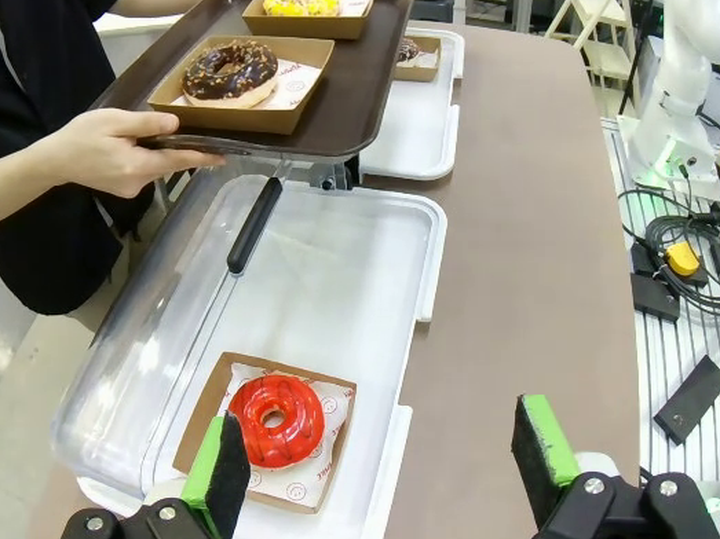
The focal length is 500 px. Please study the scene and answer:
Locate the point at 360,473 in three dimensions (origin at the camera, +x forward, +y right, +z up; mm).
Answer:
(437, 1, -189)

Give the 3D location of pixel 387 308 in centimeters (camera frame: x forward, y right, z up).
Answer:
(54.8, 3.0, -4.3)

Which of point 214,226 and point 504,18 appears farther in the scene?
point 504,18

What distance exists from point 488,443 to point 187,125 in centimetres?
41.3

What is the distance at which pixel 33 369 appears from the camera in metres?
1.472

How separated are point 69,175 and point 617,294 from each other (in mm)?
602

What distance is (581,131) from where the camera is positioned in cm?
74.8

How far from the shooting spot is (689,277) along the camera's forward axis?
71.4 cm

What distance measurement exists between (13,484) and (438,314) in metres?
1.481

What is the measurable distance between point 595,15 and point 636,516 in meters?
1.951

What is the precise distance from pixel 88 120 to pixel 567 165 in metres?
0.633

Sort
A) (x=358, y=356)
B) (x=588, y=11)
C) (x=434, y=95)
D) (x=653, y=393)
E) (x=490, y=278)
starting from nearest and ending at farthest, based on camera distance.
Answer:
(x=358, y=356) → (x=490, y=278) → (x=653, y=393) → (x=434, y=95) → (x=588, y=11)

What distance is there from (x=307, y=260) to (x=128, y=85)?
28.8cm

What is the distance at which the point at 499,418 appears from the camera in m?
0.471

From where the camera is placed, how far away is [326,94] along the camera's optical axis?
1.527ft

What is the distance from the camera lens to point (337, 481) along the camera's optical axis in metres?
0.431

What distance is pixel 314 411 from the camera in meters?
0.445

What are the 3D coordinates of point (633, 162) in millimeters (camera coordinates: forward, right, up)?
(905, 562, 216)

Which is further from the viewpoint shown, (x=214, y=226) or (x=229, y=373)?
(x=214, y=226)

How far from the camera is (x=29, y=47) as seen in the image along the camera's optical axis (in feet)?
1.496

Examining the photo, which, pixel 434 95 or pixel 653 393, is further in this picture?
pixel 434 95

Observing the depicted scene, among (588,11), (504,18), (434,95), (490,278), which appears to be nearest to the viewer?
(490,278)

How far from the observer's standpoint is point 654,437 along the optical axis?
57.9 centimetres
